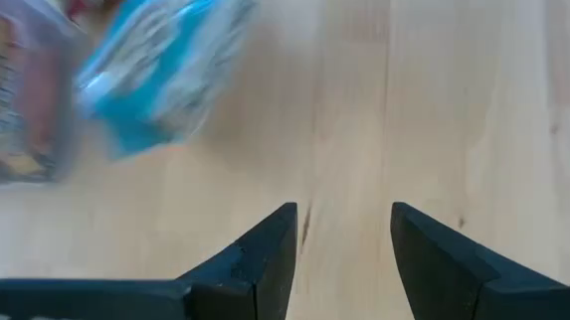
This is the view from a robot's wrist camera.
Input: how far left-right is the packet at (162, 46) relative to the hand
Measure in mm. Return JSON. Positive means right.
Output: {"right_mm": -72}
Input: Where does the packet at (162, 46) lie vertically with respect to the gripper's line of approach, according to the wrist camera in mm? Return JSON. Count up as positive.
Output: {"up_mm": 54}
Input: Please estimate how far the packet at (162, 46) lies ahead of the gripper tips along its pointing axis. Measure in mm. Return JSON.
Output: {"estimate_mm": 43}
